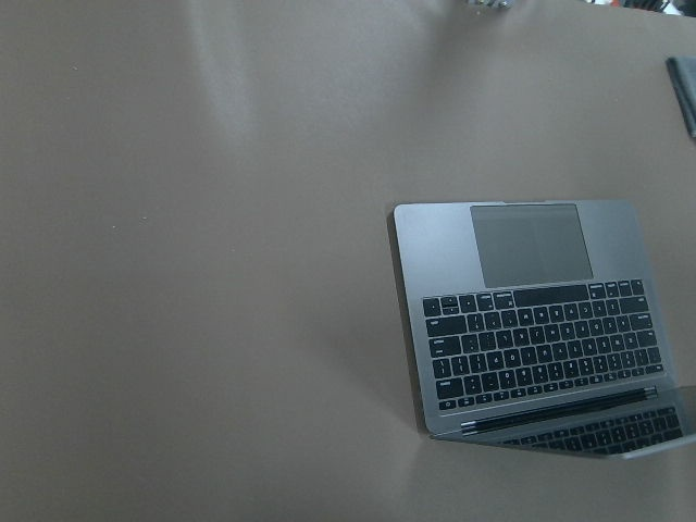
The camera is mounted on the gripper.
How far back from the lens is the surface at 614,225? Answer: Roughly 56.7 centimetres from the viewpoint.
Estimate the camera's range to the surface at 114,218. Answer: The surface at 114,218 sits about 40.7 centimetres away.
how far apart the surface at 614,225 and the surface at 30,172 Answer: About 57.5 centimetres, straight-line.
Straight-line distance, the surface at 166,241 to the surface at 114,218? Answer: Around 4.4 centimetres, point to point.
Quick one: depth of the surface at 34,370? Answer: Estimated at 36.4 centimetres.
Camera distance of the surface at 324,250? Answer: Looks like 45.8 centimetres.
